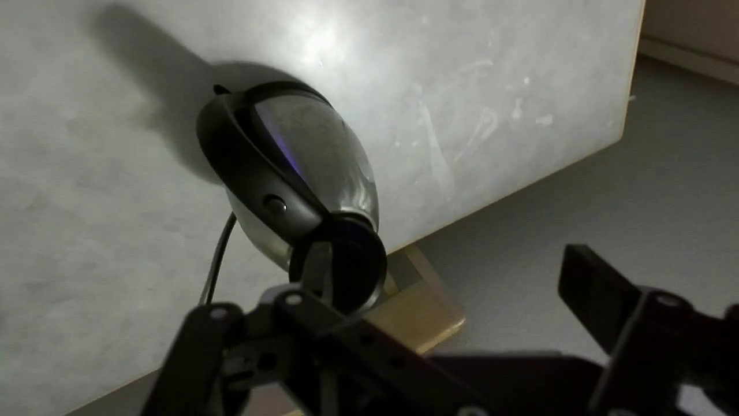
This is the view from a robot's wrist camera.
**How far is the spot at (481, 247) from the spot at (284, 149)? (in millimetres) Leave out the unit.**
567

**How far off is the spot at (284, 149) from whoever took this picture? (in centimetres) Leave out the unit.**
35.9

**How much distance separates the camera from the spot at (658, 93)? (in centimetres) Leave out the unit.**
100.5

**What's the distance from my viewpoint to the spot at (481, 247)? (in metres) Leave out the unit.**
0.831

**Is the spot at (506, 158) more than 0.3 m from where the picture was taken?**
Yes.

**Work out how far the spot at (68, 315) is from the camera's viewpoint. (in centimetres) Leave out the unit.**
58.3

